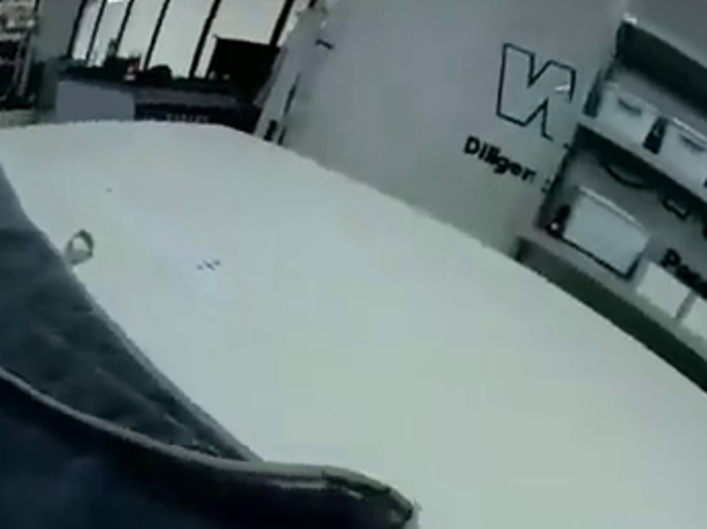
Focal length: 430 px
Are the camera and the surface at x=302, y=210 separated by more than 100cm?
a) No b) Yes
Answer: a)
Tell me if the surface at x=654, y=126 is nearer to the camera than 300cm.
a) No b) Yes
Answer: b)
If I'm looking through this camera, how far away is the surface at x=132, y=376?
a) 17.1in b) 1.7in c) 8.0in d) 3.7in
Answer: c)
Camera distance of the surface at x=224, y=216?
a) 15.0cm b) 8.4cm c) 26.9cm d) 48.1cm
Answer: d)
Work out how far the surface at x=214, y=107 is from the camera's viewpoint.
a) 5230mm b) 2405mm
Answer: b)
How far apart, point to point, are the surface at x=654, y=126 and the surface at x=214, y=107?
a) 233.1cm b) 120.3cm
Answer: a)
